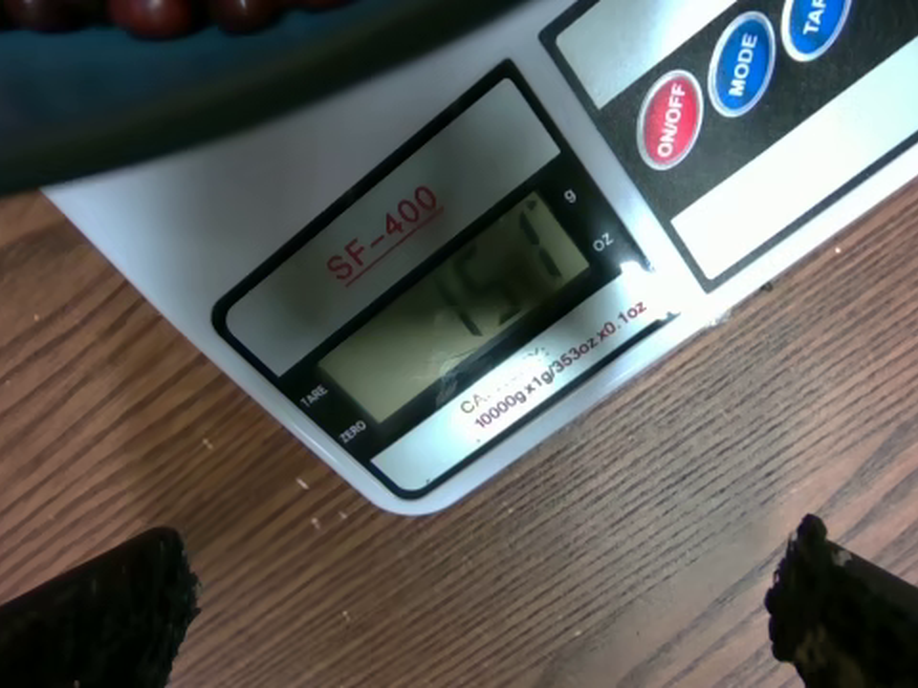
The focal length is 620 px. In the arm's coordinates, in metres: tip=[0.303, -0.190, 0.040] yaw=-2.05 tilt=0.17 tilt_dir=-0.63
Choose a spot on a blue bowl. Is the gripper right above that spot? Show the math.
Blue bowl: pixel (20, 107)
Spot straight below the gripper: (487, 463)
Gap right in the image ~ -0.074 m
Gap up in the image ~ 0.067 m
Image right, in the arm's axes = (cos(yaw), sin(yaw)) = (cos(-2.05), sin(-2.05)) = (-0.461, -0.887)
Image up, in the arm's axes = (-sin(yaw), cos(yaw)) = (0.887, -0.461)
Move = gap right * image right + gap up * image up = -0.074 * (-0.461, -0.887) + 0.067 * (0.887, -0.461) = (0.094, 0.035) m
Goal = tip + move = (0.303, -0.190) + (0.094, 0.035) = (0.397, -0.155) m
Length of the move = sqrt(0.094**2 + 0.035**2) = 0.100 m
Lined up (within 0.02 m)? 0.100 >= 0.02, so no
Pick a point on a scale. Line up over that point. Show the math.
Scale: pixel (437, 255)
Spot straight below the gripper: (487, 463)
Gap right in the image ~ -0.009 m
Gap up in the image ~ 0.044 m
Image right, in the arm's axes = (cos(yaw), sin(yaw)) = (cos(-2.05), sin(-2.05)) = (-0.461, -0.887)
Image up, in the arm's axes = (-sin(yaw), cos(yaw)) = (0.887, -0.461)
Move = gap right * image right + gap up * image up = -0.009 * (-0.461, -0.887) + 0.044 * (0.887, -0.461) = (0.043, -0.012) m
Goal = tip + move = (0.303, -0.190) + (0.043, -0.012) = (0.346, -0.202) m
Length of the move = sqrt(0.043**2 + (-0.012)**2) = 0.045 m
Lined up before moving (within 0.02 m)? 0.045 >= 0.02, so no
